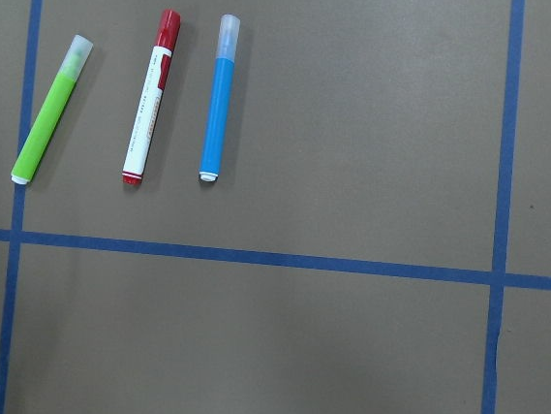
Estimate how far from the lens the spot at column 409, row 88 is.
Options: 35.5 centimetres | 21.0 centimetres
35.5 centimetres
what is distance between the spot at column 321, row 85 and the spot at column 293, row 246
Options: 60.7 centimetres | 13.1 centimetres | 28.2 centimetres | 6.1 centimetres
13.1 centimetres
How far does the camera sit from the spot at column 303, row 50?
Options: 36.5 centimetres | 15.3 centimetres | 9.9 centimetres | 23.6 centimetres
36.5 centimetres
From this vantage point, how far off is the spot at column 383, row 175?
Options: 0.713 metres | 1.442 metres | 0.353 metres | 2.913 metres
0.353 metres
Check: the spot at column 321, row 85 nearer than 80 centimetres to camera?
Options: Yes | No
Yes
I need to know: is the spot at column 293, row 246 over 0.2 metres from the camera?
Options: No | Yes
Yes
